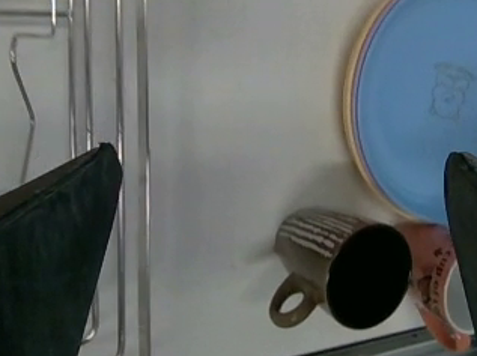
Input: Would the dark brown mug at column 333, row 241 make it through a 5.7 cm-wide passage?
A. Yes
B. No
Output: B
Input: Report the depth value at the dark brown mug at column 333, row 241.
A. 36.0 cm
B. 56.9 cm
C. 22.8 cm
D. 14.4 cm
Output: A
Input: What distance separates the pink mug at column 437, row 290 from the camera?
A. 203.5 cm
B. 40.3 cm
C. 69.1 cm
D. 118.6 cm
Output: B
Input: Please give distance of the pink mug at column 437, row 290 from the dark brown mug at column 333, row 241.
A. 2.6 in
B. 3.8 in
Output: B
